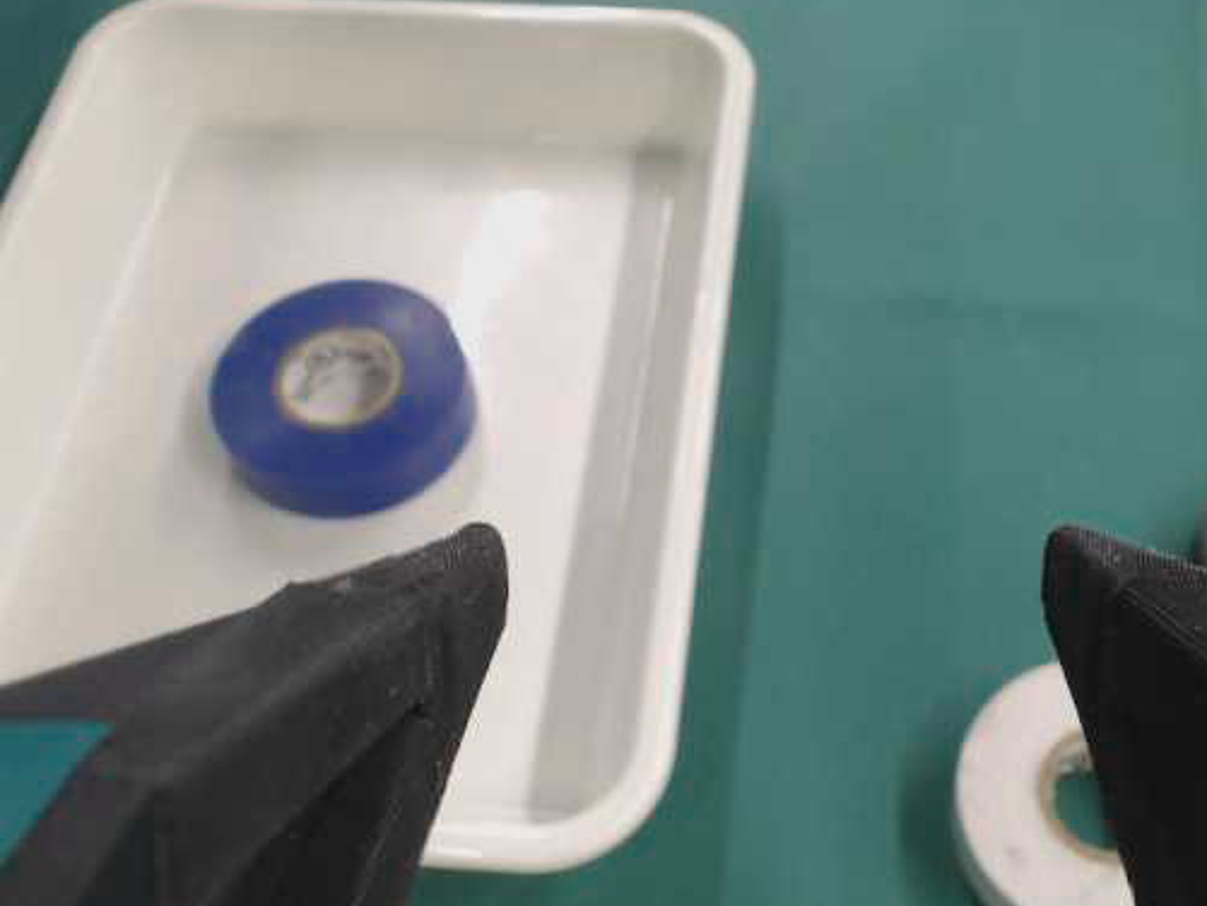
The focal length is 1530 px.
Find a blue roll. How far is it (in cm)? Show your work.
Position in the image: (340, 391)
Edges: (228, 450), (459, 347)
Span in pixels = √((459 − 228)² + (450 − 347)²) = 253 px
Physical span ≈ 7.3 cm
Depth = focal length × physical span ÷ span in pixels = 1530 × 7.3 ÷ 253 = 44.1 cm
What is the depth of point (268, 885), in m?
0.129
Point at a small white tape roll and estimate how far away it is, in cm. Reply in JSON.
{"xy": [1056, 890], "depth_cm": 37.3}
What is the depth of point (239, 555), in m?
0.449
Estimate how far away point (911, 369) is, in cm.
48.3
